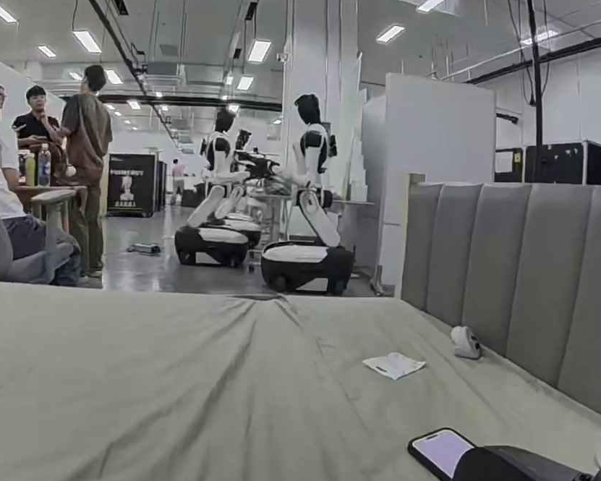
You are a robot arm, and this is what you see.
Q1. Tell me how far into the scene point x=126, y=307 sits, measured from the camera. Use cm.
A1. The camera is 90 centimeters from point x=126, y=307.

Q2. Which would the camera see as farther away: point x=311, y=91 or point x=466, y=145?
A2. I think point x=311, y=91.

Q3. How much distance lies between point x=239, y=236 and point x=466, y=145, point to point in cm?
A3. Roughly 223 centimeters.

Q4. does point x=541, y=6 sit further than 300 centimeters away from the lens
A4. yep

